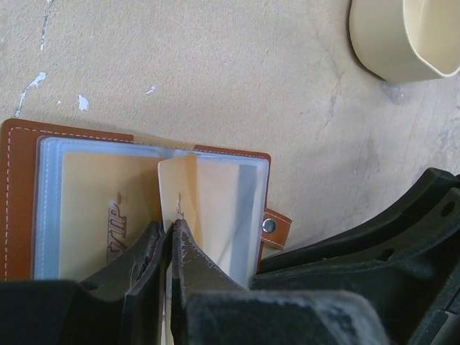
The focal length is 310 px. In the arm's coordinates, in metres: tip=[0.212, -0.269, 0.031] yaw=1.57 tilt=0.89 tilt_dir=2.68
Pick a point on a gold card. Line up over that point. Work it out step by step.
Gold card: pixel (110, 198)
Spot straight below the gripper: (148, 217)
Gap right in the image ≈ -0.023 m
Gap up in the image ≈ 0.013 m
Image right, in the arm's axes = (cos(yaw), sin(yaw)) = (cos(1.57), sin(1.57)) = (0.001, 1.000)
Image up, in the arm's axes = (-sin(yaw), cos(yaw)) = (-1.000, 0.001)
Move = gap right × image right + gap up × image up = -0.023 × (0.001, 1.000) + 0.013 × (-1.000, 0.001) = (-0.013, -0.023) m
New position = tip + move = (0.212, -0.269) + (-0.013, -0.023) = (0.199, -0.292) m
Length of the move = √((-0.013)² + (-0.023)²) = 0.026 m
Lined up before the move (within 0.02 m)? 0.026 ≥ 0.02, so no
